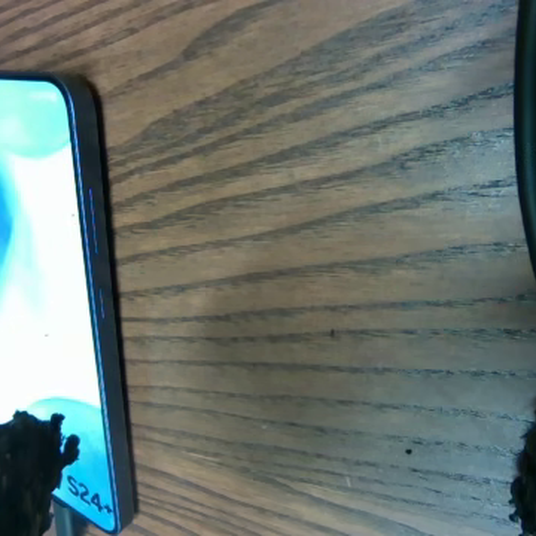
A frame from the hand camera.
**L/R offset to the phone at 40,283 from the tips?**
left 8.1 centimeters

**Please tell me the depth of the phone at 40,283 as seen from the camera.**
15.3 centimeters

